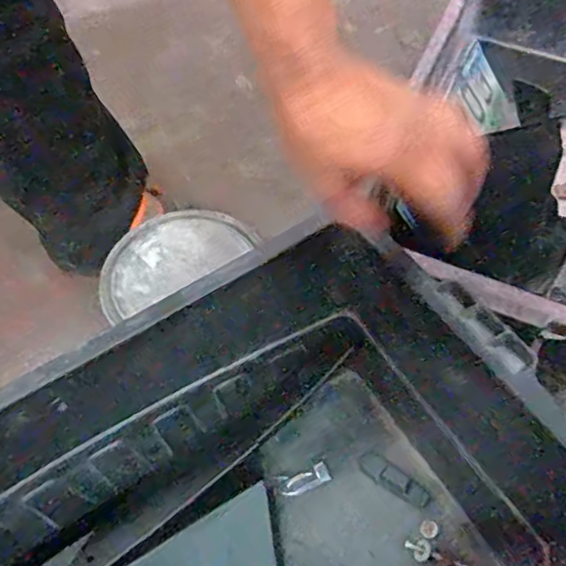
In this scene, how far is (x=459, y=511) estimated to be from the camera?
517 millimetres

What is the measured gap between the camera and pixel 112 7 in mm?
1142

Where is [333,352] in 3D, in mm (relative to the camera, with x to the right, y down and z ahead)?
(50, 69, 538)

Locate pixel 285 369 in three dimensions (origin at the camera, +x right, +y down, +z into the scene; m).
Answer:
(0.003, 0.088, 0.550)

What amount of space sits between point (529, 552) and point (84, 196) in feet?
1.902

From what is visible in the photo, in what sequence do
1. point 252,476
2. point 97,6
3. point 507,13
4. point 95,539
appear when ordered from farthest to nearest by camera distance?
point 97,6 > point 507,13 > point 252,476 > point 95,539

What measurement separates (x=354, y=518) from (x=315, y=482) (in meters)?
0.051

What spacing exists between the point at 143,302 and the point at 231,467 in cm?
18.8

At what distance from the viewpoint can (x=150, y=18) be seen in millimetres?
1149

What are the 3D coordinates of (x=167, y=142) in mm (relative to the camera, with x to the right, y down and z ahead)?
(-256, -312, 1194)

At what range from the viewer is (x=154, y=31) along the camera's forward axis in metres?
1.154

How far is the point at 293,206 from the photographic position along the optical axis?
3.771 ft

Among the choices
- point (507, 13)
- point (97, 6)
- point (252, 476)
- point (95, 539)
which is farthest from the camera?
point (97, 6)

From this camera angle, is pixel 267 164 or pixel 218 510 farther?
pixel 267 164

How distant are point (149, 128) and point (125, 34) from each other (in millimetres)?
199

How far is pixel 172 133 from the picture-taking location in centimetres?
119.0

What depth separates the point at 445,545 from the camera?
0.503m

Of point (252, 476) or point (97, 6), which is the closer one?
point (252, 476)

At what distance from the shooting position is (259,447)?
55.7 centimetres

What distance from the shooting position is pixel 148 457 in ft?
1.719

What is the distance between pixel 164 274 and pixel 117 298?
5.2cm

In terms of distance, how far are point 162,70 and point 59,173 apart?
668 mm
